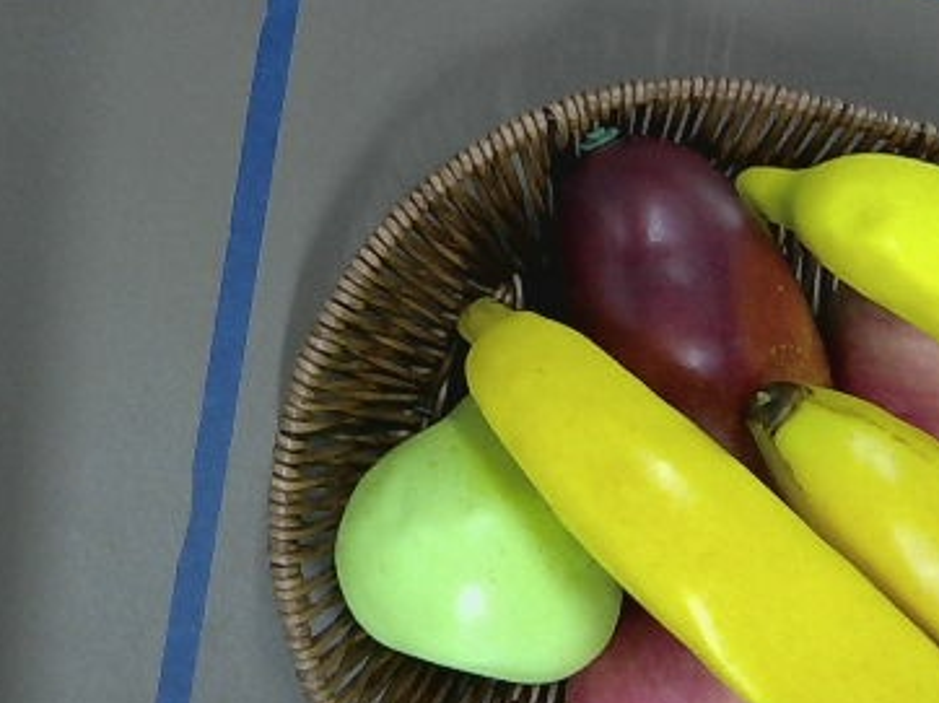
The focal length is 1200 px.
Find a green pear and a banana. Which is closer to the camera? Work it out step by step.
Green pear: pixel (463, 574), depth ≈ 28.8 cm
Banana: pixel (779, 613), depth ≈ 24.3 cm
Depths: 24.3 < 28.8
Answer: banana
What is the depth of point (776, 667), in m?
0.24
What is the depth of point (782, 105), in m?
0.32
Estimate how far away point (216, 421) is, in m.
0.35
